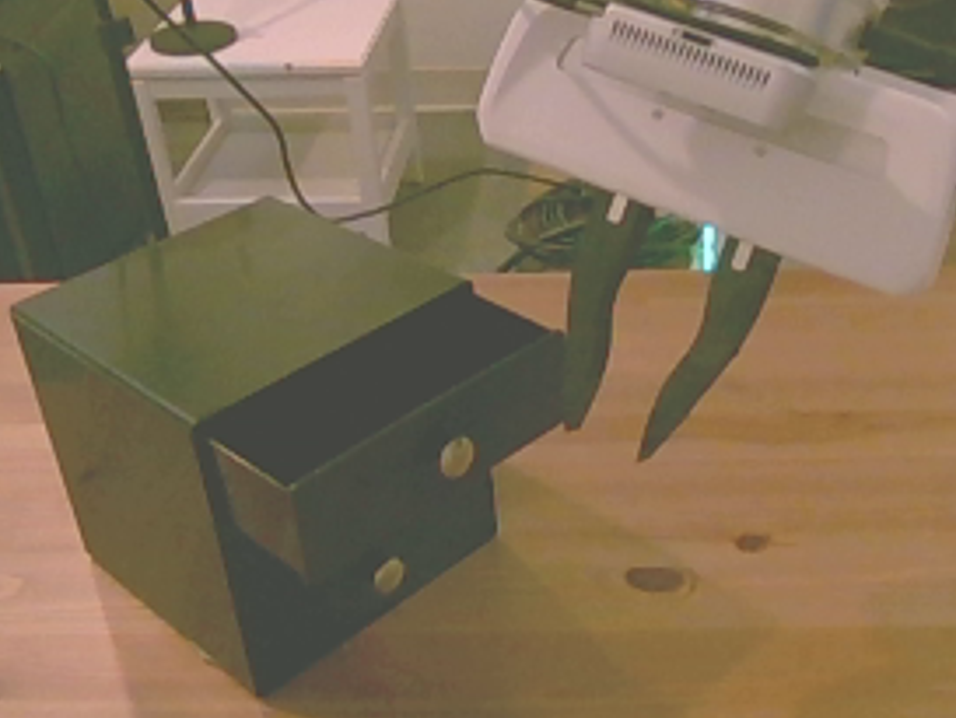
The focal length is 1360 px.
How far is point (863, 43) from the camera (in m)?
0.523
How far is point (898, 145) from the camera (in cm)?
51.0
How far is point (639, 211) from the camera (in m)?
0.556
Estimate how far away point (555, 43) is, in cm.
55.7
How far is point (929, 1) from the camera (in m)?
0.628
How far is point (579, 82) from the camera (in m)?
0.554
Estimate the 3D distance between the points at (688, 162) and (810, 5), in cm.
7.7
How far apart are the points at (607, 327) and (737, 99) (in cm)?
11.0
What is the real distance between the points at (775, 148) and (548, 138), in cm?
9.6
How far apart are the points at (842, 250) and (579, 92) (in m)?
0.126
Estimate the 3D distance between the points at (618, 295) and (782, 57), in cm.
12.0
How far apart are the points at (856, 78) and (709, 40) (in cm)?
5.8
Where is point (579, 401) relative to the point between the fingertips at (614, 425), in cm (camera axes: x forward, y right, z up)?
0.7, -1.5, 1.0
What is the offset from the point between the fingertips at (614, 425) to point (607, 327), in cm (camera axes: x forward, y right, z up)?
0.3, -0.3, 4.1
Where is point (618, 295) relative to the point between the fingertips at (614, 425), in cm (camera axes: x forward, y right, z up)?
0.0, 0.1, 5.5
